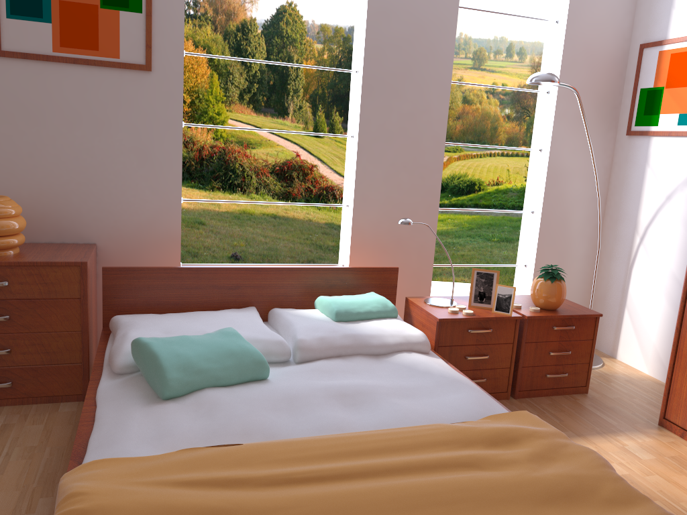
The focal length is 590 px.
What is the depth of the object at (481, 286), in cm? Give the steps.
Opposite edges: (485, 268), (481, 308)
Physical span: about 19.4 cm
Span in pixels = sqrt((485 - 481)^2 + (308 - 268)^2) = 40 px
Depth = focal length * physical span / span in pixels = 590 * 19.4 / 40 = 286.1 cm
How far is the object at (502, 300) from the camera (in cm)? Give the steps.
Opposite edges: (506, 285), (502, 315)
Physical span: about 14.1 cm
Span in pixels = sqrt((506 - 502)^2 + (315 - 285)^2) = 30 px
Depth = focal length * physical span / span in pixels = 590 * 14.1 / 30 = 277.3 cm
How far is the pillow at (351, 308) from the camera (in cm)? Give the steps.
Opposite edges: (316, 308), (393, 303)
Physical span: about 36.2 cm
Span in pixels = sqrt((393 - 316)^2 + (308 - 303)^2) = 77 px
Depth = focal length * physical span / span in pixels = 590 * 36.2 / 77 = 277.4 cm
